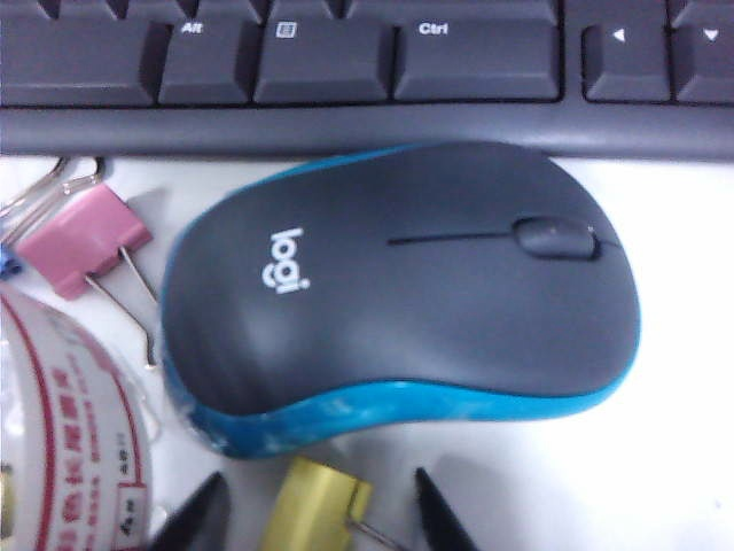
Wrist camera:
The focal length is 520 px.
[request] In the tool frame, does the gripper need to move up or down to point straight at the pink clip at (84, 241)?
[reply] It's up in the gripper's frame.
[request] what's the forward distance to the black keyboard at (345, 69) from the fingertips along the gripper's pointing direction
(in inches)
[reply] 2.7 in.
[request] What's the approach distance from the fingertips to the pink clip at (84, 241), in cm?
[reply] The pink clip at (84, 241) is 4.9 cm ahead.
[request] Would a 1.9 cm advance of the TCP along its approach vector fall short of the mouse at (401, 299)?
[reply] nope
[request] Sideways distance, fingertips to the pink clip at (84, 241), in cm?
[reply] Probably 6.2 cm to the left.
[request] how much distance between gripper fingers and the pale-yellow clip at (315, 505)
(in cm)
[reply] Looks like 0.5 cm.
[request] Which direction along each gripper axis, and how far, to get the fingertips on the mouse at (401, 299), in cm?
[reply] Move 1.3 cm to the right, 3.4 cm up and 0.8 cm forward.
